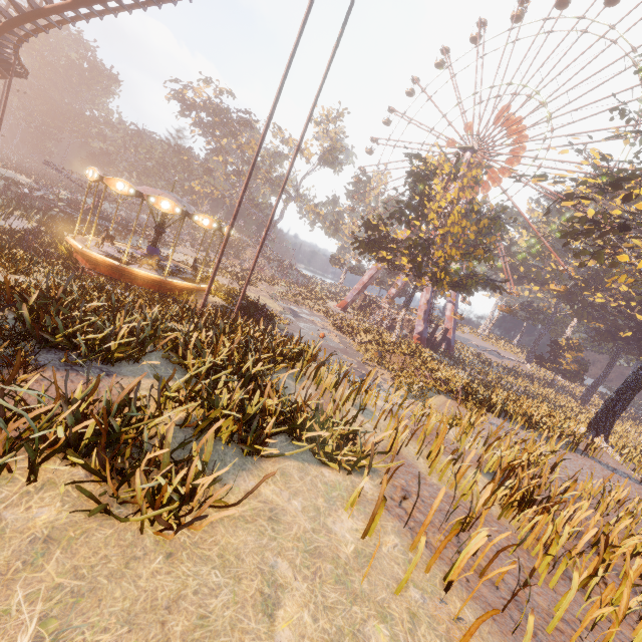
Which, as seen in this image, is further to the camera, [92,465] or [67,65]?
[67,65]

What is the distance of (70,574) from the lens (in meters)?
3.21

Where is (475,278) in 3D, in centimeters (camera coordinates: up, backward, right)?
(372, -2802, 1353)

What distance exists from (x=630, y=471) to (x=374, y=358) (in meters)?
16.9

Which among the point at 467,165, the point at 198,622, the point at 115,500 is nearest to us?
the point at 198,622

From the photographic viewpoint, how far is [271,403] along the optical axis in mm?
7289

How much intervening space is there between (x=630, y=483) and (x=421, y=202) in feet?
79.9

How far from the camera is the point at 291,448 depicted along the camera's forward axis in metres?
6.81

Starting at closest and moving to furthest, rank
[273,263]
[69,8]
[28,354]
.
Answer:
[28,354] → [69,8] → [273,263]

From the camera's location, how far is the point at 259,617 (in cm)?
353

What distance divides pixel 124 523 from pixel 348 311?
48176 millimetres

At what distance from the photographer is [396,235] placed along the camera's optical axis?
30.9 meters

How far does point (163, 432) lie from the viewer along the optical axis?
497cm

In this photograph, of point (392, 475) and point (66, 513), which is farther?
point (392, 475)

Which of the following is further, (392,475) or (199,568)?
(392,475)

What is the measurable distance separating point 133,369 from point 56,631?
16.9 feet

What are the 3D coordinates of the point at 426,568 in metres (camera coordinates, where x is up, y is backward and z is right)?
(-3.92, -5.09, 1.68)

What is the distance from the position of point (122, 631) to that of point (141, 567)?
0.61 metres

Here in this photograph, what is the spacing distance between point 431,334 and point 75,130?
87.0m

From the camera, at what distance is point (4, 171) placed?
39.7 m

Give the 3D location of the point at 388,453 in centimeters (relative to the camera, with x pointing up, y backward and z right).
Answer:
(-295, -713, 150)

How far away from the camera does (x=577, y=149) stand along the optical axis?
19766 mm

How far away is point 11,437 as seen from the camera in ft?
12.3
